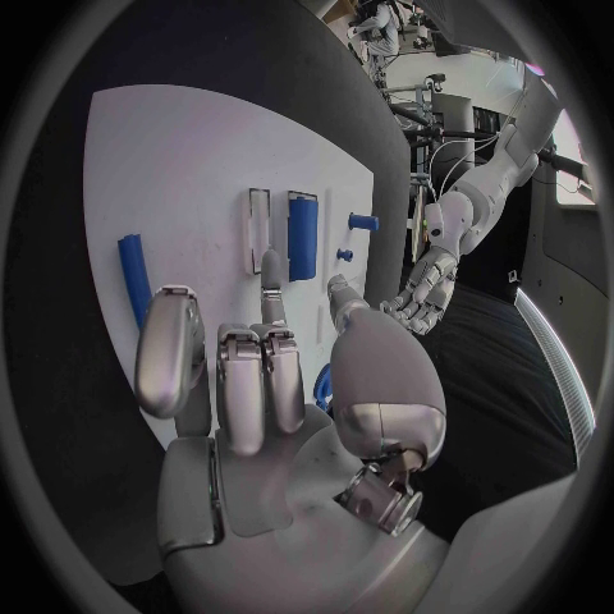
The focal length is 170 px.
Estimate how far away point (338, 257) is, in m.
0.230
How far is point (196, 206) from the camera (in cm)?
9.7
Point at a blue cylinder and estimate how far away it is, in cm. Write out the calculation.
Pixel: (303, 211)
Opposite edges: (287, 238), (316, 239)
Size in pixels = sqrt((316 - 287)^2 + (239 - 238)^2) = 29 px
Actual size ≈ 2.5 cm
Distance = focal length * actual size / size in pixels = 170 * 2.5 / 29 = 14.7 cm
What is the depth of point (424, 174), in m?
0.999
